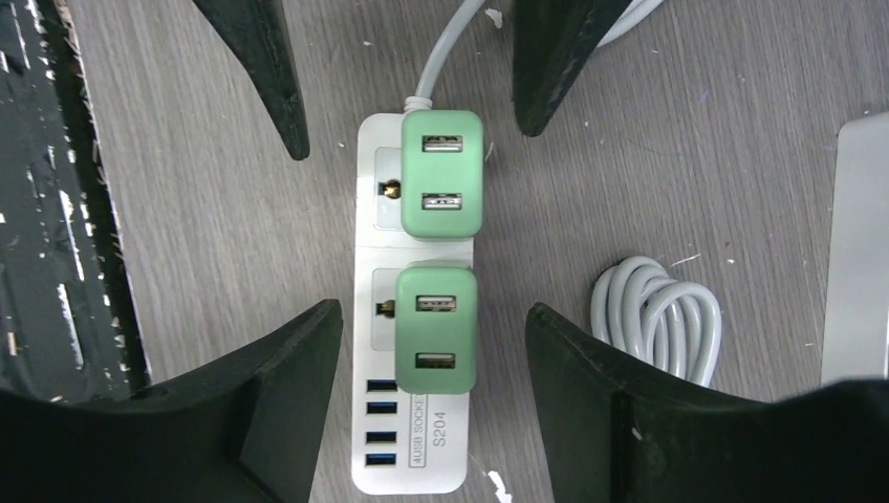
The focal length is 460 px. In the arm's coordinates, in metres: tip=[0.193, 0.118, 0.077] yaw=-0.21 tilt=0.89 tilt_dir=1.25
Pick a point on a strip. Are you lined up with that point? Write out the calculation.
Strip: pixel (412, 445)
Where the gripper would land if lowered vertically: (429, 311)
Offset right in the picture ≈ -0.004 m
Offset up in the picture ≈ -0.060 m
Picture right, in the arm's axes = (cos(yaw), sin(yaw)) = (cos(-0.21), sin(-0.21)) = (0.978, -0.208)
Picture up, in the arm's axes = (-sin(yaw), cos(yaw)) = (0.208, 0.978)
Move = offset right × picture right + offset up × picture up = -0.004 × (0.978, -0.208) + (-0.060) × (0.208, 0.978) = (-0.016, -0.058) m
New position = tip + move = (0.193, 0.118) + (-0.016, -0.058) = (0.177, 0.060) m
Length of the move = √((-0.016)² + (-0.058)²) = 0.060 m
Lined up (within 0.02 m)? 0.060 ≥ 0.02, so no
